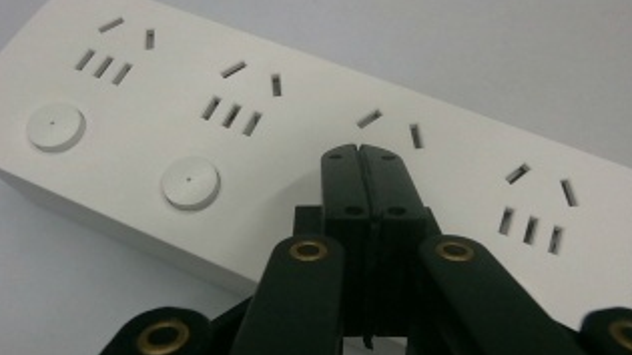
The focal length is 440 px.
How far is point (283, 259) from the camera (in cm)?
7.3
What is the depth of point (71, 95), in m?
0.124
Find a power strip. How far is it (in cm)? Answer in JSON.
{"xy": [151, 119], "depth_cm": 12.2}
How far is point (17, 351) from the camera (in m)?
0.126
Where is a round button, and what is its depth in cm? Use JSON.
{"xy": [193, 179], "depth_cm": 11.3}
